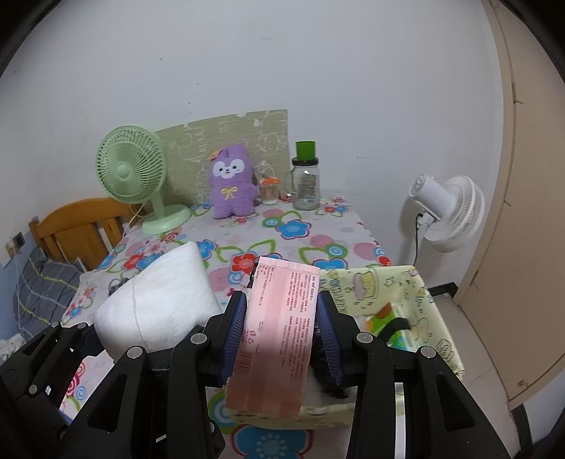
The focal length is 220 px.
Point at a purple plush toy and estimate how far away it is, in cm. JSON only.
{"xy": [234, 191], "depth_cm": 57.1}
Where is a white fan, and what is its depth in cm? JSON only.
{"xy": [454, 208], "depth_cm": 53.6}
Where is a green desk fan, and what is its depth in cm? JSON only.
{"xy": [130, 158], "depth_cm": 40.2}
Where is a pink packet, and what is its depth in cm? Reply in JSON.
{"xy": [267, 380], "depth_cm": 9.3}
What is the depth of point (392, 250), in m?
0.873
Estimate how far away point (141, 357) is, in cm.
6.0
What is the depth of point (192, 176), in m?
0.667
